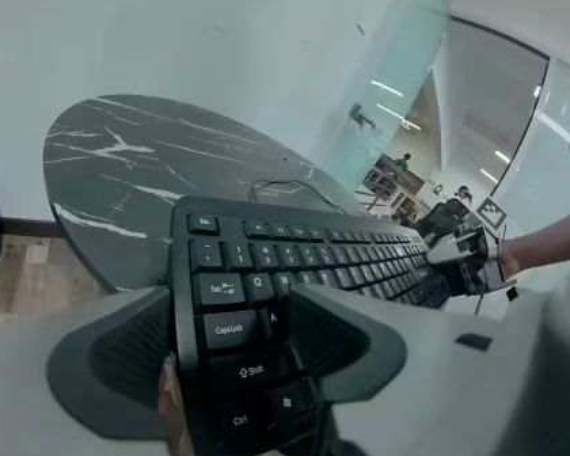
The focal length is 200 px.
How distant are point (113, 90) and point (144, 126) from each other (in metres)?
0.341

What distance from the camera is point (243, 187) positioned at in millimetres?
314

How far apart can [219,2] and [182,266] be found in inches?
30.58

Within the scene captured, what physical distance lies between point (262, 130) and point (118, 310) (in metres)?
0.924

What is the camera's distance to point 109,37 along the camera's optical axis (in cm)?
26.7

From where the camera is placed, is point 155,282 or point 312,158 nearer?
point 155,282

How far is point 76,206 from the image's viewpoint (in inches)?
4.53

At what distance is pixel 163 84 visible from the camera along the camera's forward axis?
468mm

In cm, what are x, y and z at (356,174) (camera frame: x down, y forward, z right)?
(-42.1, 166.3, 59.6)

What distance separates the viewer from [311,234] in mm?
136

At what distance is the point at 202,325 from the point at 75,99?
2.366 ft

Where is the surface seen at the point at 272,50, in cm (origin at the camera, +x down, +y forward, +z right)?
(-66.8, 61.1, -1.4)

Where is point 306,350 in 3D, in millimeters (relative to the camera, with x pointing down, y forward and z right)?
(56, 92, 11)

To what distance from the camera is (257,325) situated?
0.324 feet

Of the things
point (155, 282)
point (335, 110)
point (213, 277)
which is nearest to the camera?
point (213, 277)

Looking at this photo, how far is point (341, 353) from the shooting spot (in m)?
0.072

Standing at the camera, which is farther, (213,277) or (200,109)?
(200,109)

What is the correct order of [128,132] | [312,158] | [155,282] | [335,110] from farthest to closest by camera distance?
[312,158], [335,110], [128,132], [155,282]

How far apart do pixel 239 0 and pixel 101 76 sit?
0.515 m

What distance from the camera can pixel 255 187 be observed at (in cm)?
33.9

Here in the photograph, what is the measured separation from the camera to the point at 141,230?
0.484 ft

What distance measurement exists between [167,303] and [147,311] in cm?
1.5

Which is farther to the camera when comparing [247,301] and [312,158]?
[312,158]
